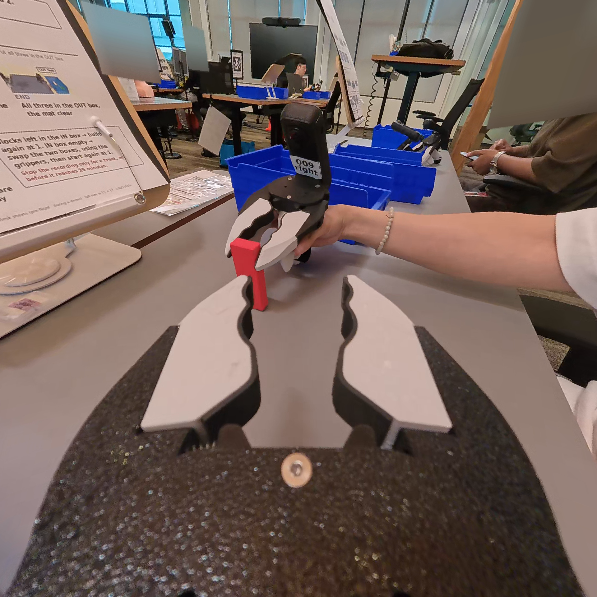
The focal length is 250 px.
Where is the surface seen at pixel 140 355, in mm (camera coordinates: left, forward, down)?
(163, 259, 59)

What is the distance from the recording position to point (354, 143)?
1.476 meters

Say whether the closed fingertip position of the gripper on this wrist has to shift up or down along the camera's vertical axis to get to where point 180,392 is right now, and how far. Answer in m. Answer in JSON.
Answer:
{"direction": "down", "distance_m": 0.036}

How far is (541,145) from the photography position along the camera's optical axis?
0.908 meters

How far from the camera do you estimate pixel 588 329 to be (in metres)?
0.380

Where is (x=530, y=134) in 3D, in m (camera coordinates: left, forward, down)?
(-2.968, 3.207, -2.104)

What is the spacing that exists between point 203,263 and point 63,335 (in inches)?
7.34

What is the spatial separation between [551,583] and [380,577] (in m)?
0.028

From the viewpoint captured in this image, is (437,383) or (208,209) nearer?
(437,383)

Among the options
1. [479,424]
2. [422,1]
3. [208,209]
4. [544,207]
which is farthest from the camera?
[422,1]

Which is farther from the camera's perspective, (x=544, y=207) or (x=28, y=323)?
(x=544, y=207)

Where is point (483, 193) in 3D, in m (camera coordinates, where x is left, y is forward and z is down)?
(-0.789, 1.071, -0.450)

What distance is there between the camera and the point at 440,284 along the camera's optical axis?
387 millimetres

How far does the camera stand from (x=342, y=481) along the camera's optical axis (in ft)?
0.156

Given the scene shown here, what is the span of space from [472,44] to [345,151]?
6370 mm

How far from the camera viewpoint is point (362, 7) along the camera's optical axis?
493.2cm

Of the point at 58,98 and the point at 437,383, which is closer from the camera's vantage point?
the point at 437,383

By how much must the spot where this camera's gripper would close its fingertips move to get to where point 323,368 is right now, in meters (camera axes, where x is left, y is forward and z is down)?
(-0.027, 0.118, 0.084)

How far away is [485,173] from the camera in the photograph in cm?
102.3

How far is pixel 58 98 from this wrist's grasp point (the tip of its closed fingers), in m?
0.339

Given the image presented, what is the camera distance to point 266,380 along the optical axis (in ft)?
0.810

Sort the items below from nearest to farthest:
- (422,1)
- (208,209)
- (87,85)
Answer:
(87,85)
(208,209)
(422,1)

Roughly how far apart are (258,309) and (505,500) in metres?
0.285

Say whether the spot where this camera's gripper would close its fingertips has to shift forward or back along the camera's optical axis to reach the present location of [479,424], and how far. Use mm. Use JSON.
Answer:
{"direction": "back", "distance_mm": 83}

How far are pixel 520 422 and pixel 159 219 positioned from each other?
612 mm

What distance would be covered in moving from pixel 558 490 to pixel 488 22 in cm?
715.8

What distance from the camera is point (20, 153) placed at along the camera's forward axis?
0.234 m
